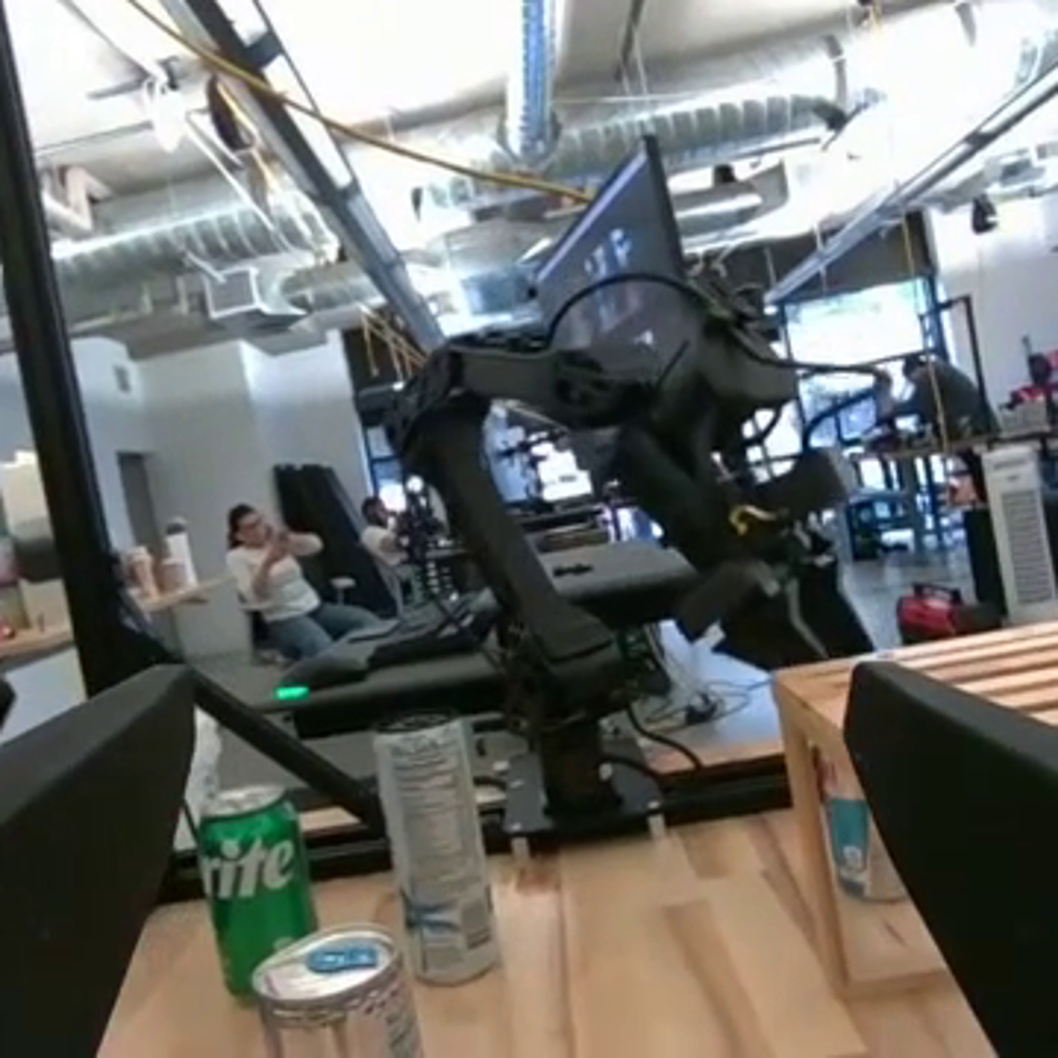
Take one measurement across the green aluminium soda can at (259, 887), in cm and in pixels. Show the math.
True span ≈ 6.4 cm
Edge pixels: (206, 899), (309, 877)
Span in the image = √((309 − 206)² + (899 − 877)²) = 105 px
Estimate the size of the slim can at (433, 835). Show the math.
True span ≈ 15.9 cm
Edge pixels: (416, 718), (456, 983)
Span in the image = √((456 − 416)² + (983 − 718)²) = 268 px
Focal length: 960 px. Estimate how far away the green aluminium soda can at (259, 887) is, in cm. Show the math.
Distance from the camera = focal length × true span / span in the image = 960 × 6.4 / 105 = 58.5 cm
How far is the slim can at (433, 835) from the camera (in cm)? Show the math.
Distance from the camera = focal length × true span / span in the image = 960 × 15.9 / 268 = 57.0 cm
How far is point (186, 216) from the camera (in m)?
4.687
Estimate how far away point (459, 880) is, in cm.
57.2
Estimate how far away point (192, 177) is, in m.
4.712
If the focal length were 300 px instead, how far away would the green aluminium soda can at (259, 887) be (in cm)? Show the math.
Distance from the camera = focal length × true span / span in the image = 300 × 6.4 / 105 = 18.3 cm
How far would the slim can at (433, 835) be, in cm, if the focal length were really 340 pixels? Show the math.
Distance from the camera = focal length × true span / span in the image = 340 × 15.9 / 268 = 20.2 cm
